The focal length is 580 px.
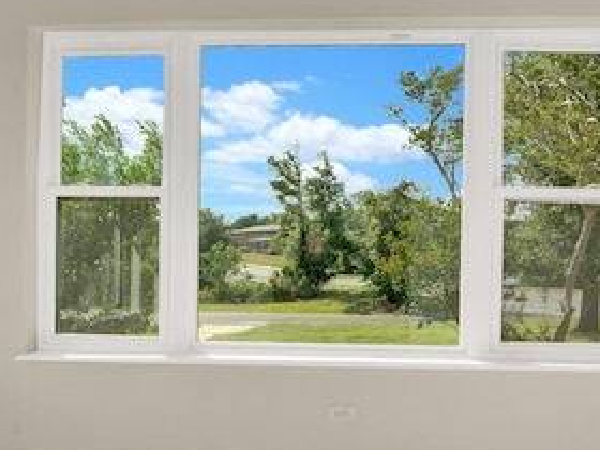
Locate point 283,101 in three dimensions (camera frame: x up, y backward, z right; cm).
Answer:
(66, -319, -8)

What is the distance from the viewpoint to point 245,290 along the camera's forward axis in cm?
317

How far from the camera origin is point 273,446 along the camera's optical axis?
2.92 m

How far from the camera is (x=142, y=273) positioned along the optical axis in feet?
10.5

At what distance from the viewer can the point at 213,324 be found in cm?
318

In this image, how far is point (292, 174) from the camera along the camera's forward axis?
10.4 ft

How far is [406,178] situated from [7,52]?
2195mm

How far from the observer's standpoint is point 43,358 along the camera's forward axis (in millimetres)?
3073

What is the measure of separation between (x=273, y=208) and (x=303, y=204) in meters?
0.16

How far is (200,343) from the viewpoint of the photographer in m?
3.17

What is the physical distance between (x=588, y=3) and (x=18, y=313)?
130 inches

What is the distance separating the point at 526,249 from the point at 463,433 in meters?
1.00

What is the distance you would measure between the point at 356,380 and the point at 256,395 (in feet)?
1.71

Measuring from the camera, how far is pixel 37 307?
3213mm

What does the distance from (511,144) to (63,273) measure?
2515 mm

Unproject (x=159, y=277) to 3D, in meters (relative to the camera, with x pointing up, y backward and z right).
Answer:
(-0.29, -3.19, -0.75)

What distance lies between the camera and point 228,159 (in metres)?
3.20

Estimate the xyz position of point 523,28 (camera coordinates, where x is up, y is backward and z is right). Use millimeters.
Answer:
(1010, -3002, 1169)
